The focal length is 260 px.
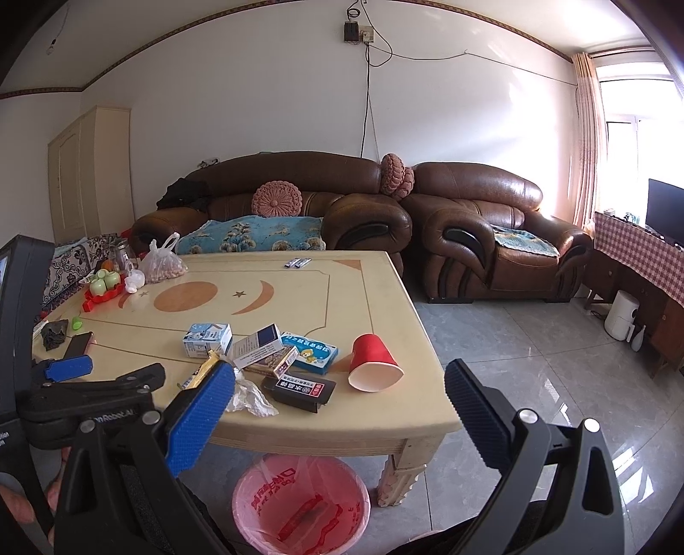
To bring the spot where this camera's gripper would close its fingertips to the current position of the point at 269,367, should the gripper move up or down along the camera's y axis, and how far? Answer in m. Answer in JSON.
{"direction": "down", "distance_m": 0.082}

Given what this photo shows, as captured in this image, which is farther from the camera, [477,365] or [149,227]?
[149,227]

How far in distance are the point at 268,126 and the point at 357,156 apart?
821mm

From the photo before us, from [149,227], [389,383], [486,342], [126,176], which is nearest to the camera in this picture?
[389,383]

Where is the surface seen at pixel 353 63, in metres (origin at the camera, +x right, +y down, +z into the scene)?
(0.129, -1.925, 1.630)

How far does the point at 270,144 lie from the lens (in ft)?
6.430

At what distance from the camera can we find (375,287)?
73.5cm

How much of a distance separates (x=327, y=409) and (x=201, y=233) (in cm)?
152.9

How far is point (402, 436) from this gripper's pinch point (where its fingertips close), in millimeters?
283

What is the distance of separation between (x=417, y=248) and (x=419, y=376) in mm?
1226

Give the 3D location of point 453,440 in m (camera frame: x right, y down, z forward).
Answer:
(0.391, 0.520, 0.725)

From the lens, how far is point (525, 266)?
1.355m

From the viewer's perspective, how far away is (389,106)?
1.805 metres

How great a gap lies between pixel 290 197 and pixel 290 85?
1.110 meters

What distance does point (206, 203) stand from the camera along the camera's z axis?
1826mm

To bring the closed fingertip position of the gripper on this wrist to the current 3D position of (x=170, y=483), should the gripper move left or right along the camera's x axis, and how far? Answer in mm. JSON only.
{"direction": "left", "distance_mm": 45}

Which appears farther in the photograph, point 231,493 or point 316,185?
point 316,185

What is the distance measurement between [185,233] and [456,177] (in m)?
2.055

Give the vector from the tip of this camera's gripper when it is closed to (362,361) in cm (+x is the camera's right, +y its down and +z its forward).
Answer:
(3.4, 7.2, 24.7)

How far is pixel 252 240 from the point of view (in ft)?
4.628

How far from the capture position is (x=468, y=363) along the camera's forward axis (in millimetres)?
1085

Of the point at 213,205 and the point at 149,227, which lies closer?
the point at 149,227

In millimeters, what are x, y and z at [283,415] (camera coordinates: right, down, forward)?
(-81, 186, 348)

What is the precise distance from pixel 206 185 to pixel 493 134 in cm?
258.8

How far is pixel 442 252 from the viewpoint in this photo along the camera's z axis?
1.403 meters

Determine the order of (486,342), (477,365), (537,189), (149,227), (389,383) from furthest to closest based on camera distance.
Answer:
(537,189), (149,227), (486,342), (477,365), (389,383)

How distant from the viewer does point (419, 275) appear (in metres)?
1.580
